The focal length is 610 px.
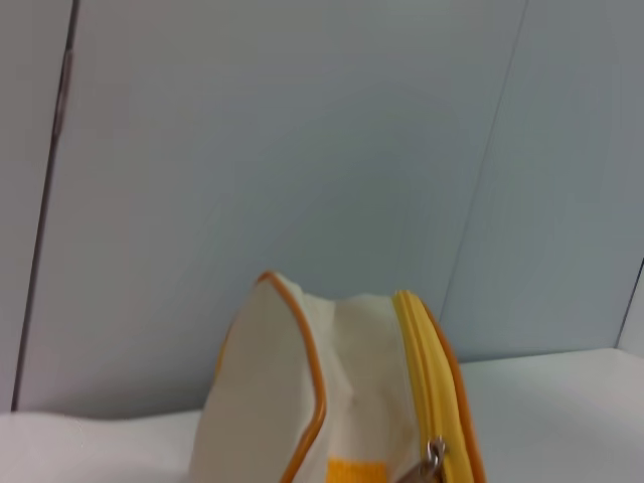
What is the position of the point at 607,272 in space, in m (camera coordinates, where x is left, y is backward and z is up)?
(-0.393, -0.834, -0.038)

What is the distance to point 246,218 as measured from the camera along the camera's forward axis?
0.445 m

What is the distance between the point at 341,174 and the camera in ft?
1.605

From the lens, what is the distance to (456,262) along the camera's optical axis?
62.0 cm

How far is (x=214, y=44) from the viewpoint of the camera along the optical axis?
39.2 centimetres

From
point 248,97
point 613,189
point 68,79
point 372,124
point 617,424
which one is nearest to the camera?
point 68,79

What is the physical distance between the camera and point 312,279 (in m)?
0.503

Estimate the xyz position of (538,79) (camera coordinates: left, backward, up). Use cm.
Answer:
(-22.2, -61.4, 16.4)

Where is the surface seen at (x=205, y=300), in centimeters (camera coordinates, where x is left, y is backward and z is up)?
(7.9, -44.4, -4.1)

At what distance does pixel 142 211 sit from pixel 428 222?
0.923ft

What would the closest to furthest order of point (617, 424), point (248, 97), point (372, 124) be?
point (248, 97)
point (372, 124)
point (617, 424)

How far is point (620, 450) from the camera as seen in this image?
54.0cm

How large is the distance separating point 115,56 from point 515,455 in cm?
40.9

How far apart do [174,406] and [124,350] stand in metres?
0.065

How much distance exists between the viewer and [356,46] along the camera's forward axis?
46.2cm

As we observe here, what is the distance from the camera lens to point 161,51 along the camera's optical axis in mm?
372

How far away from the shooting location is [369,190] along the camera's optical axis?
514mm

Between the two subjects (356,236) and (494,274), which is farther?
(494,274)

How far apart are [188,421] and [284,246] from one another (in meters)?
0.145

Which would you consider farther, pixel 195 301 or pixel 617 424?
pixel 617 424

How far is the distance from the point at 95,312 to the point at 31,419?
74mm

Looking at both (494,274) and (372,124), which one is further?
(494,274)

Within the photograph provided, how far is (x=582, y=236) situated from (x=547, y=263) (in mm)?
69
